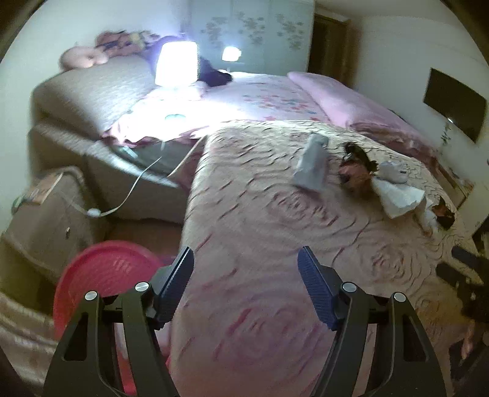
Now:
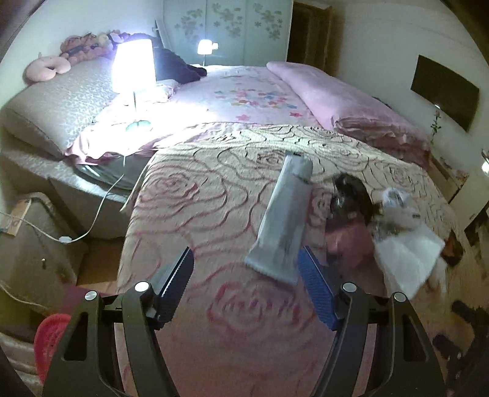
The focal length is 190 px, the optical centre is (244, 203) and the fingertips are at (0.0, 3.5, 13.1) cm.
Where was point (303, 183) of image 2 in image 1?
[323, 148]
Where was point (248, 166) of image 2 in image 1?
[285, 138]
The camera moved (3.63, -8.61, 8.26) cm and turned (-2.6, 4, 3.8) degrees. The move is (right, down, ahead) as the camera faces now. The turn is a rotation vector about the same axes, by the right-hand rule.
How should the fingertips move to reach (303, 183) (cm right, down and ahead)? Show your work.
Same point in image 1: (323, 148)
Lens distortion: too large to triangulate
Estimated depth ≈ 19.1 cm
Right of the camera ≈ 6.2 cm
Down from the camera ≈ -2.1 cm
Offset = (right, down, depth) − fingertips = (6.2, -2.1, 19.1) − (0.0, 3.5, 13.1) = (6.2, -5.6, 6.0) cm
Between the fingers? no
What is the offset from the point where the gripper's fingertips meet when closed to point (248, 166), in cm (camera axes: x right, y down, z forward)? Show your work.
Same point in image 1: (285, 138)
Lens distortion: too large to triangulate
Estimated depth ≈ 23.3 cm
Right of the camera = (x − centre x) × depth ÷ focal length = (248 − 244) × 23.3 ÷ 190 = 0.5 cm
Down from the camera = (y − centre y) × depth ÷ focal length = (166 − 203) × 23.3 ÷ 190 = -4.5 cm
Offset = (right, down, depth) − fingertips = (0.5, -4.5, 23.3) − (0.0, 3.5, 13.1) = (0.5, -8.0, 10.2) cm
Between the fingers? no
